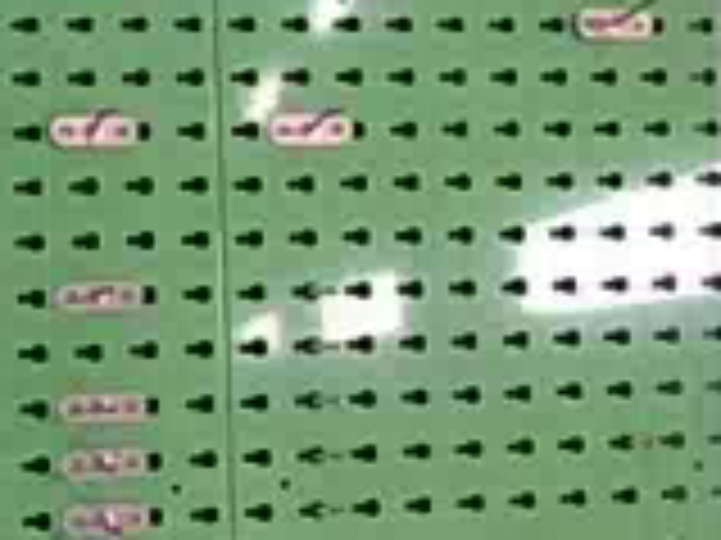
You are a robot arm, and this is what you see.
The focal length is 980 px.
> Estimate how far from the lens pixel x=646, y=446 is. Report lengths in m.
0.992 m.
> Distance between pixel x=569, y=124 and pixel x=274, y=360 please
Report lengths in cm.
36.2 cm.
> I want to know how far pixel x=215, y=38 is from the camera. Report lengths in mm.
913 mm.
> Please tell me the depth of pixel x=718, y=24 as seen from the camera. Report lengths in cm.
106.3 cm.
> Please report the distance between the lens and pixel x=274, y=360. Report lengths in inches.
35.3 in.
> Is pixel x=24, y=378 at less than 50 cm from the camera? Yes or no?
No.
